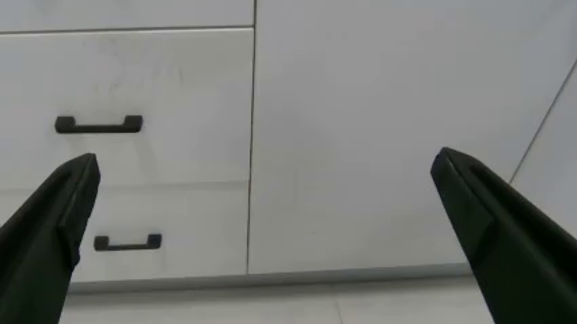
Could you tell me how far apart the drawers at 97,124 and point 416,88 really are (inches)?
15.6 in

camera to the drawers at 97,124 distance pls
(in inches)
About 20.7 in from the camera.

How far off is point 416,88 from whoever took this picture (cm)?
Roughly 57.2 cm.

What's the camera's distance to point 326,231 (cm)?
It's about 70.7 cm away.

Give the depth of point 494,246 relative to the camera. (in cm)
Looks like 10.6 cm.

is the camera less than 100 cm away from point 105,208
Yes

